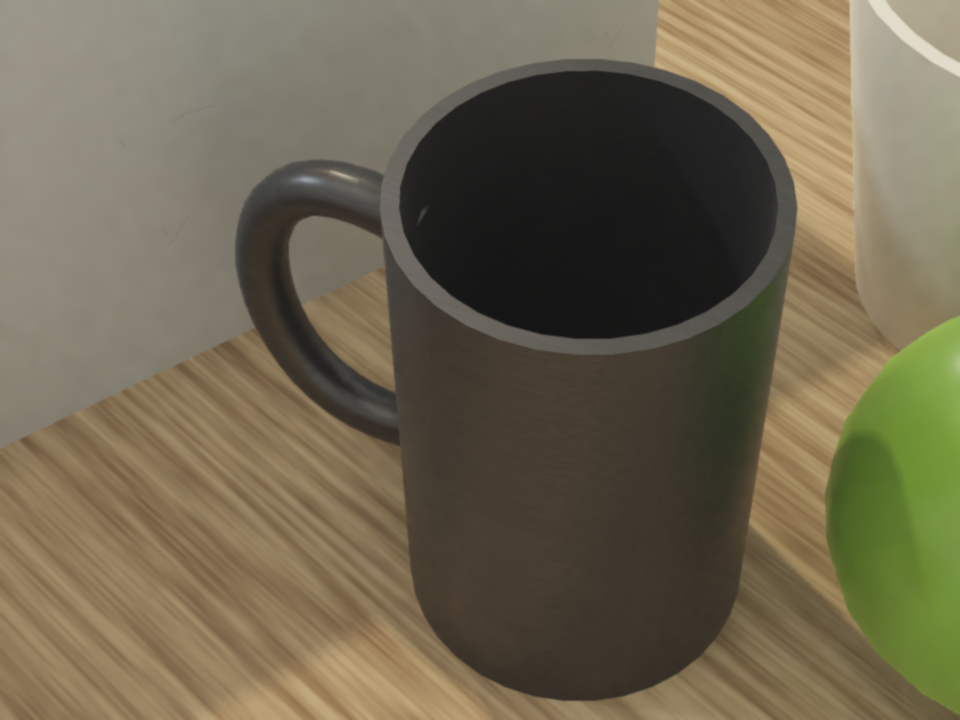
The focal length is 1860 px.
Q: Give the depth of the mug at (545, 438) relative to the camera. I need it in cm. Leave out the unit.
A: 28.8
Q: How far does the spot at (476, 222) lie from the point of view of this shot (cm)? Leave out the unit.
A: 33.0
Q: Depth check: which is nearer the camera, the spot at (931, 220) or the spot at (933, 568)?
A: spot at (933, 568)
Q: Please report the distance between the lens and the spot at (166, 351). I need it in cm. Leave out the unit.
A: 39.8
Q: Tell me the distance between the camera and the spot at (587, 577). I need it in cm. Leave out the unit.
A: 31.6
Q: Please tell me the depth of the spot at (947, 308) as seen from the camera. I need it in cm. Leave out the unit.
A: 37.8
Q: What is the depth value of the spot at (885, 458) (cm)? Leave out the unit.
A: 31.2
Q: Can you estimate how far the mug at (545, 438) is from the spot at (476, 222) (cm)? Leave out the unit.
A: 5.7
